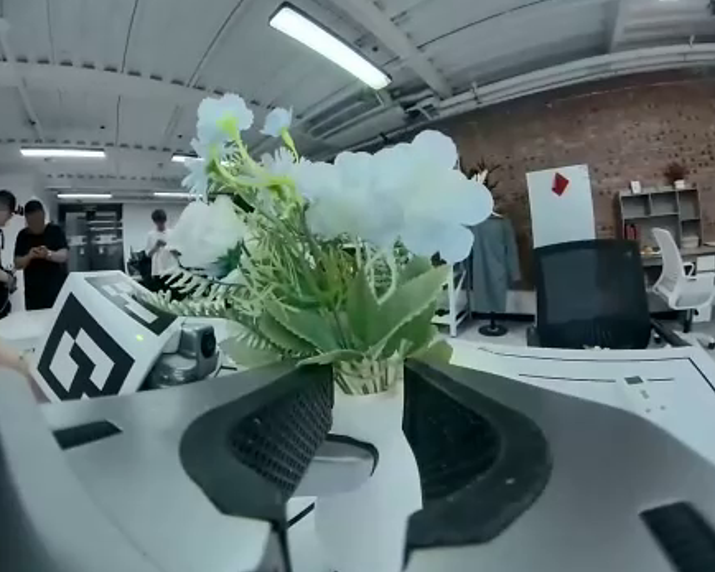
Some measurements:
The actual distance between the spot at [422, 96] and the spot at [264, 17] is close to 1.9m.
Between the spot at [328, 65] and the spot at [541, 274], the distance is 2.6m.
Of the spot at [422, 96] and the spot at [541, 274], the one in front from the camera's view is the spot at [541, 274].
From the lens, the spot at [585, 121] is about 1.6m away.
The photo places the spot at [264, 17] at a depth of 1.2m.
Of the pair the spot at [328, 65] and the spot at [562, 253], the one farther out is the spot at [328, 65].
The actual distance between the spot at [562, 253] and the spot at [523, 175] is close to 1.9m.
